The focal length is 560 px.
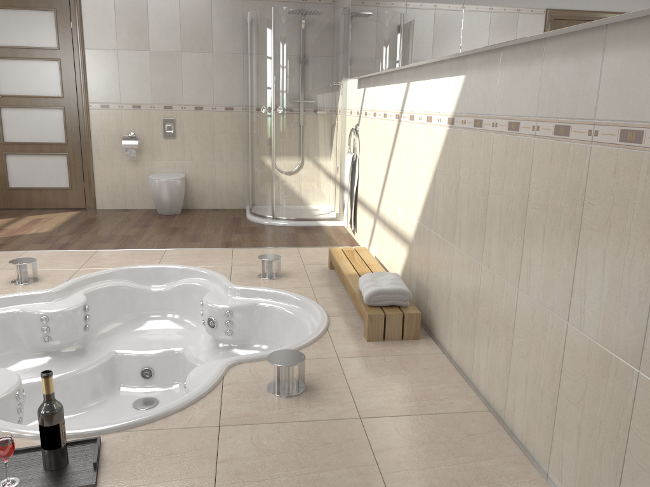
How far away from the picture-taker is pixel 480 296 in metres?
2.21

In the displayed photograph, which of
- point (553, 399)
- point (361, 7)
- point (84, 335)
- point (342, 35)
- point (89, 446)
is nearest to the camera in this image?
point (553, 399)

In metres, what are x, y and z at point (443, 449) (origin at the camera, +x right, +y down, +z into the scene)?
(0.39, 0.68, 1.85)

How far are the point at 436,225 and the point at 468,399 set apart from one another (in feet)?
2.88

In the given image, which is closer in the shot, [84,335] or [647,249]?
[647,249]

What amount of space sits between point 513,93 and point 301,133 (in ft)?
10.7

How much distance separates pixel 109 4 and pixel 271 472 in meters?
5.07

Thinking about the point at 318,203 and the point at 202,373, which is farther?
the point at 318,203

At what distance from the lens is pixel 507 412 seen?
6.54ft

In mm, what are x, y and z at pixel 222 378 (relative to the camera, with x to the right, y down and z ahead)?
(-419, 551, 2298)

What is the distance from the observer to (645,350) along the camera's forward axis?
1.30 m

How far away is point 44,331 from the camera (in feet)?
10.3

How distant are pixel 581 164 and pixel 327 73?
3698mm

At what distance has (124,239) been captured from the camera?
457 centimetres

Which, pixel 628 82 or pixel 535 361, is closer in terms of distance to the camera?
pixel 628 82

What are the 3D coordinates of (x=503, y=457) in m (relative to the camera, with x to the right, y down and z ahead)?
(0.58, 0.69, 1.82)

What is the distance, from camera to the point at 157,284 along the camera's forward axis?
3.81 m

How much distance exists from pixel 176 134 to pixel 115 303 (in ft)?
8.38

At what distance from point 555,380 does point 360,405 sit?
73cm

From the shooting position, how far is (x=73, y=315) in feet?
10.5

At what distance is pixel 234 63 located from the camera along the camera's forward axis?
564cm

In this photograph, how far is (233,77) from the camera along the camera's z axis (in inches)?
223

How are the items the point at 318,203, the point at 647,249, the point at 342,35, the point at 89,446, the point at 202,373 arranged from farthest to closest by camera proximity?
the point at 318,203, the point at 342,35, the point at 202,373, the point at 89,446, the point at 647,249
